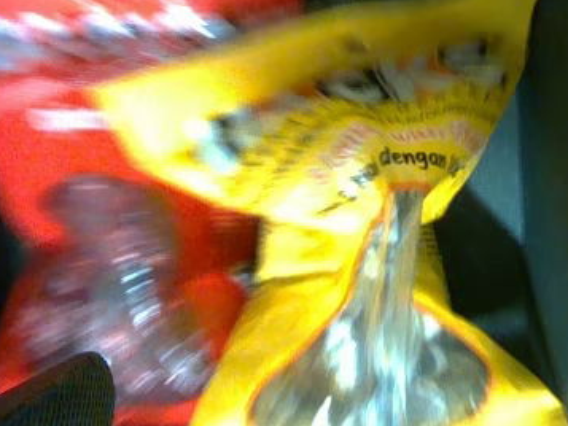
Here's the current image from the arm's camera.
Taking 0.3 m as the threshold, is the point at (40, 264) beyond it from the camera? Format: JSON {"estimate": false}
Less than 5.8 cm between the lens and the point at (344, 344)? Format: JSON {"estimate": false}
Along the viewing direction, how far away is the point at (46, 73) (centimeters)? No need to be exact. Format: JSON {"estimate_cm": 16}
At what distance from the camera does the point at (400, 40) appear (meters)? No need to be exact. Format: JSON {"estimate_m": 0.14}
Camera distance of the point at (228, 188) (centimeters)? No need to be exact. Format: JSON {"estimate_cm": 15}
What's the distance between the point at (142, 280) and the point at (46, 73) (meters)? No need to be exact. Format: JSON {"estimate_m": 0.07}
